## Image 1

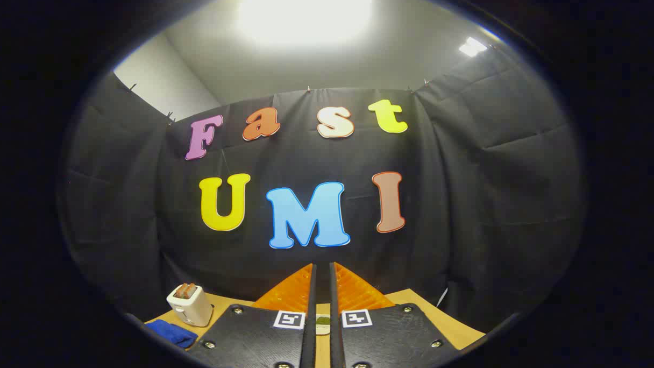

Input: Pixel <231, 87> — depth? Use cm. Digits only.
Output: 151.5
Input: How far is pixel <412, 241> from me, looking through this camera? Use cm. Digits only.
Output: 71.2
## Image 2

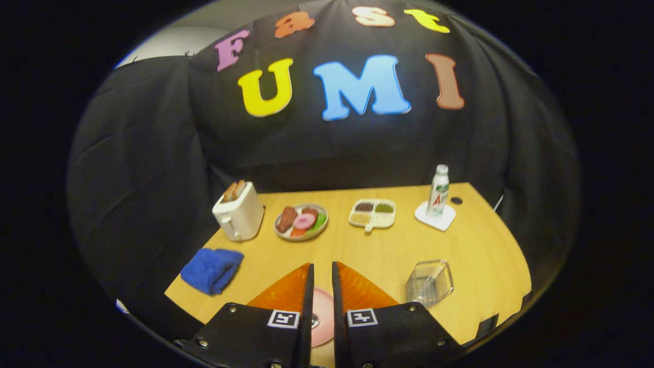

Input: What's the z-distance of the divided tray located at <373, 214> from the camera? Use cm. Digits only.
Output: 62.8
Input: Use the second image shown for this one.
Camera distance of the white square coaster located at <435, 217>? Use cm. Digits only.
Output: 52.8
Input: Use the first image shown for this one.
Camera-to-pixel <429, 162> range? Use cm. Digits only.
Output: 72.0
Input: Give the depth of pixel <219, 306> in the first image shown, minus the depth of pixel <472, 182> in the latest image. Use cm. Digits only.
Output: -17.3
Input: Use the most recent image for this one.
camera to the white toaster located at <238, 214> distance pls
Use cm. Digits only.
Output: 52.8
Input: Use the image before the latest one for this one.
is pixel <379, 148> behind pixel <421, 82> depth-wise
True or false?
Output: False
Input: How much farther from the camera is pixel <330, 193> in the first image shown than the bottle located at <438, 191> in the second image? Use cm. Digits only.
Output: 22.2
